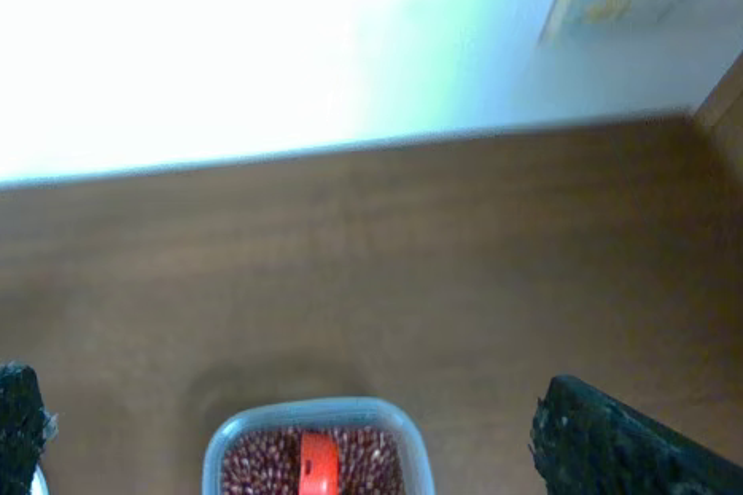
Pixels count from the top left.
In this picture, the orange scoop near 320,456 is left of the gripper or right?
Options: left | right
right

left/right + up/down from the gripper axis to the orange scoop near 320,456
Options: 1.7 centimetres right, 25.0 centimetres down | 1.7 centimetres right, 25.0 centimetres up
1.7 centimetres right, 25.0 centimetres down

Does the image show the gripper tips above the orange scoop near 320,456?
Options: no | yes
yes

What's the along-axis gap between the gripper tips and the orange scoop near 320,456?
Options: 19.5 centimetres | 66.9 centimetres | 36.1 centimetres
19.5 centimetres

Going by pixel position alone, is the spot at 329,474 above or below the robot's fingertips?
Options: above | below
below

